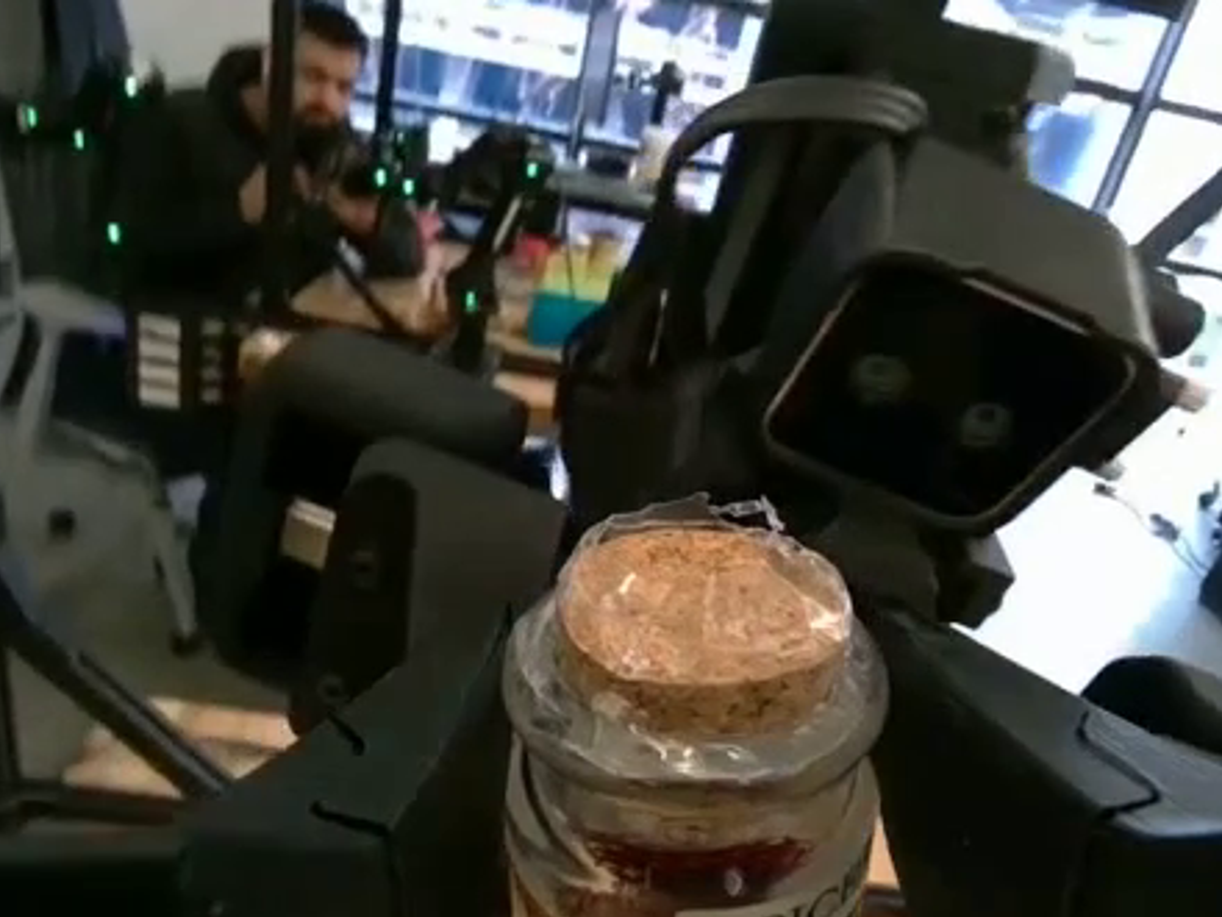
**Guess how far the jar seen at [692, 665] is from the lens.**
3.2 in from the camera.

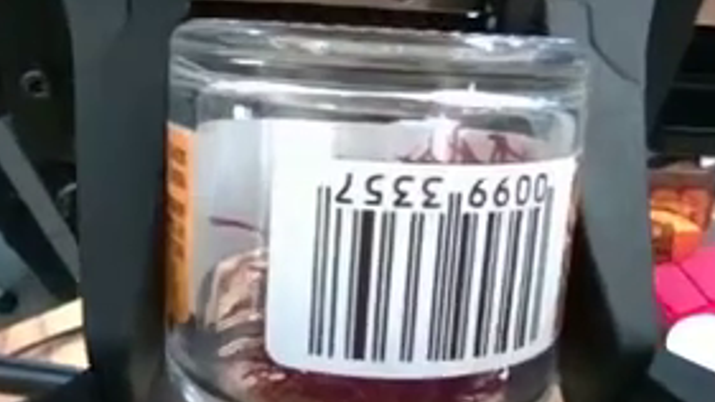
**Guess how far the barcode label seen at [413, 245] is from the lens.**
2.9 in from the camera.

